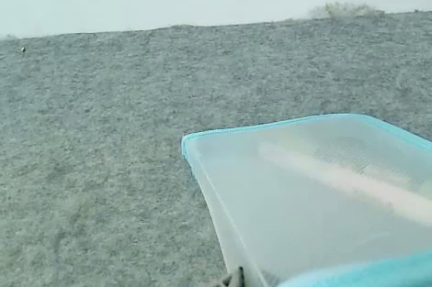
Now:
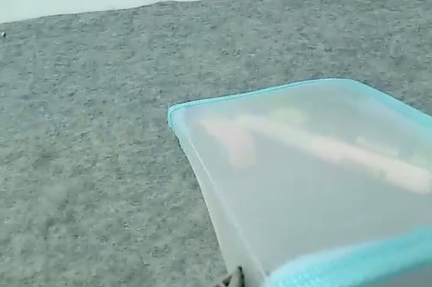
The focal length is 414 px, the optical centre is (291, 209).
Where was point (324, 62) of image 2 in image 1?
[333, 91]
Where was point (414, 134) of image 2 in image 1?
[417, 164]
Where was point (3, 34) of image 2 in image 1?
[22, 49]
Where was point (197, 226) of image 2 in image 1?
[204, 245]
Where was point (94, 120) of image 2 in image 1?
[108, 137]
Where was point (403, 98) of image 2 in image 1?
[408, 129]
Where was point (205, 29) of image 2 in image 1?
[218, 54]
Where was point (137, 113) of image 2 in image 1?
[150, 132]
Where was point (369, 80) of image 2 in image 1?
[374, 109]
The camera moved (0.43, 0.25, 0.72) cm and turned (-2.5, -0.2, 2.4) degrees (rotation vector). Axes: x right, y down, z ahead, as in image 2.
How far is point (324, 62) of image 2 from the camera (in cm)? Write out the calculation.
In image 1: (333, 91)
Lens distortion: small
Corrected for the turn = (333, 91) rotated by (2.5, 0.2, -2.4) degrees = (330, 69)
Parallax in y = 69 - 62 = 7 px, too small to triangulate
Depth: about 31.5 cm
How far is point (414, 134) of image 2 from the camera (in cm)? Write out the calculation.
In image 1: (417, 164)
Lens distortion: small
Corrected for the turn = (417, 164) rotated by (2.5, 0.2, -2.4) degrees = (417, 140)
Parallax in y = 140 - 134 = 6 px, too small to triangulate
Depth: about 23.8 cm
